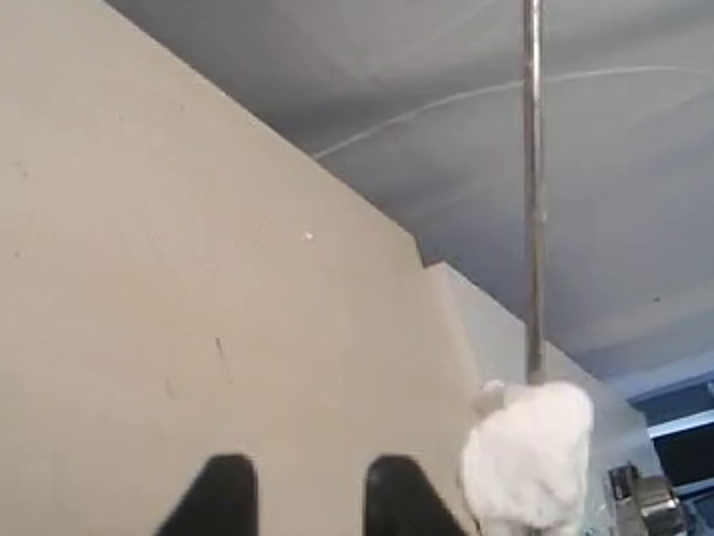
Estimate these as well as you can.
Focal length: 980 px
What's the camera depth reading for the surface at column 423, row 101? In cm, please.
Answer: 88.1
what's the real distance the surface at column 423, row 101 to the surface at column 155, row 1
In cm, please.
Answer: 28.9
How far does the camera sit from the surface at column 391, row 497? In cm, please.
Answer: 10.4
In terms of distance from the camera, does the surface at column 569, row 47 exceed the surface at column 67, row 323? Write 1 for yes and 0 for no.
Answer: 1
